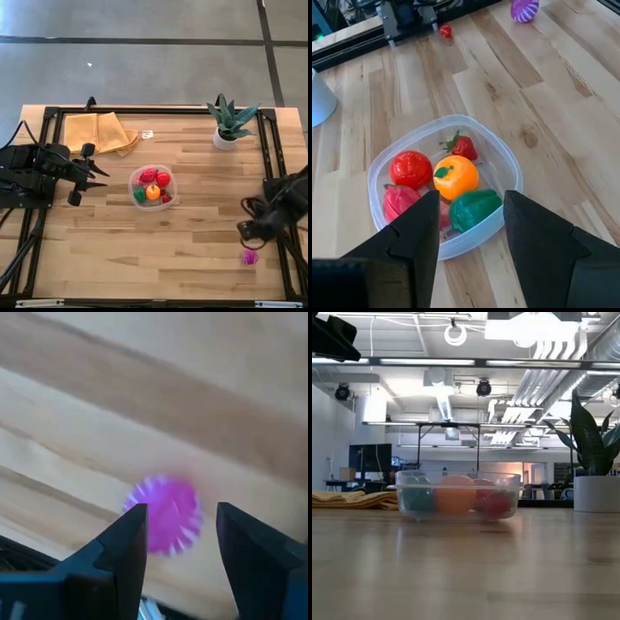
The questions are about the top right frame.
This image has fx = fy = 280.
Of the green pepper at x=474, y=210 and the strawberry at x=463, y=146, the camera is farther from the strawberry.
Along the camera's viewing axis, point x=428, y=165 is 34.0 cm out.
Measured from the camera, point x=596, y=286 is 5.2 cm away.
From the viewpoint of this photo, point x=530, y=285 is 8.2 cm away.
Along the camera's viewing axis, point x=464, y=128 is 41.3 cm out.
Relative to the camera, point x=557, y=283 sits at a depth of 6.6 cm.
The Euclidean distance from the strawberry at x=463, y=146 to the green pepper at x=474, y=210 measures 10.6 cm.
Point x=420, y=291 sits 6.9 cm from the camera.
